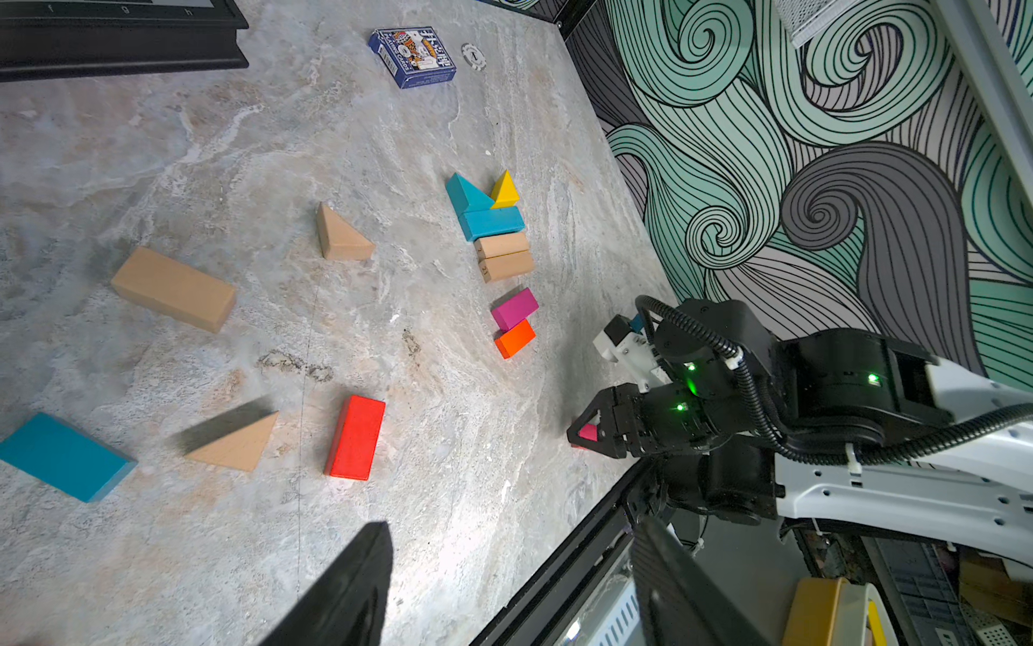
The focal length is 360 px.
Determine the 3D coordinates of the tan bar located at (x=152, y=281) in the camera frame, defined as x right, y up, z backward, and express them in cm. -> (-23.8, 3.0, -24.1)
